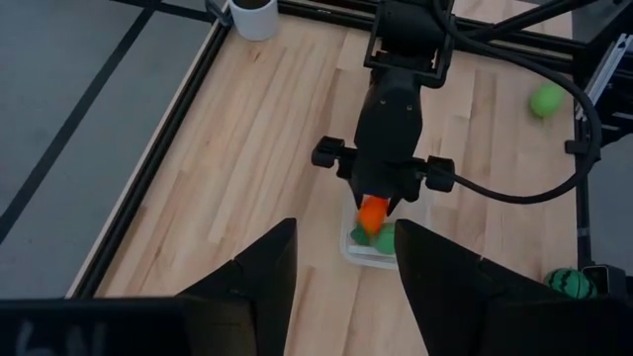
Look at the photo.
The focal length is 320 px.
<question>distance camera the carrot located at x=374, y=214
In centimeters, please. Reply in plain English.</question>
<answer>The estimated depth of the carrot located at x=374, y=214 from the camera is 44.4 cm.</answer>
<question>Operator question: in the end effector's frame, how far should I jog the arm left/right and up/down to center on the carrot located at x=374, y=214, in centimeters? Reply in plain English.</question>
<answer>The sideways and vertical offset from the gripper's axis to the carrot located at x=374, y=214 is 6.6 cm right and 13.9 cm down.</answer>
